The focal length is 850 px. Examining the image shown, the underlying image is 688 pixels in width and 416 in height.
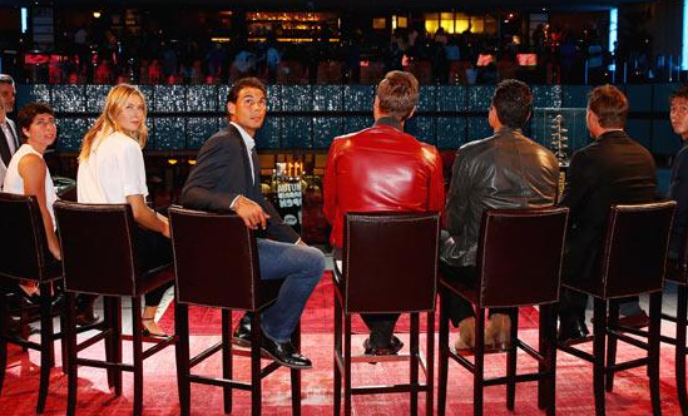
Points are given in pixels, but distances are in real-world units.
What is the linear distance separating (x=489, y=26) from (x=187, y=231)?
57.3 ft

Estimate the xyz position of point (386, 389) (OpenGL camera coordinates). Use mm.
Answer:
(148, -628, -2932)

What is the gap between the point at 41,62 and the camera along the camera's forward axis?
13.0 meters

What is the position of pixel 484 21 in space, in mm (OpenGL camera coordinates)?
(3199, 4241, -19396)

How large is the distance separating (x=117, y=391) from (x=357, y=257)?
1.38m

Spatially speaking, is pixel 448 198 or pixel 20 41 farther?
pixel 20 41

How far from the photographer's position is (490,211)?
9.63 ft

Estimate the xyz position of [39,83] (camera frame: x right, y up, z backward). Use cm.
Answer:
(-457, 187, -1272)

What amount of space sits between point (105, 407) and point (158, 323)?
134 centimetres

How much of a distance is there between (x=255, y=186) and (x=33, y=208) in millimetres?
918

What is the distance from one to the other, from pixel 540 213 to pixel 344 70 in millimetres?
10741

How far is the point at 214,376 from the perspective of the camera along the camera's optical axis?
152 inches

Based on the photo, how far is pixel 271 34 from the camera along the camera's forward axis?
14.8 meters

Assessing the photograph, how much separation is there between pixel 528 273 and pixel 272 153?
9.91 meters

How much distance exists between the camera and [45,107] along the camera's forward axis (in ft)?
13.3

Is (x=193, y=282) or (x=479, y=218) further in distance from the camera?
(x=479, y=218)

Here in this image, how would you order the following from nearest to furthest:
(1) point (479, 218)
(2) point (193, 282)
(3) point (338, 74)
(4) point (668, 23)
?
(2) point (193, 282) < (1) point (479, 218) < (3) point (338, 74) < (4) point (668, 23)

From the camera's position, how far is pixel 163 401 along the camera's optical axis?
3.51 metres

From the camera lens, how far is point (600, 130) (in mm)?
3632

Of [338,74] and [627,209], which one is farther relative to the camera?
[338,74]

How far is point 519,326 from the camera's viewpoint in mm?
4646

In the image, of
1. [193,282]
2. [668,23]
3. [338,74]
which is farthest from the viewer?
[668,23]

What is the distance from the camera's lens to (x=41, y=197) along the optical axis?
378 centimetres
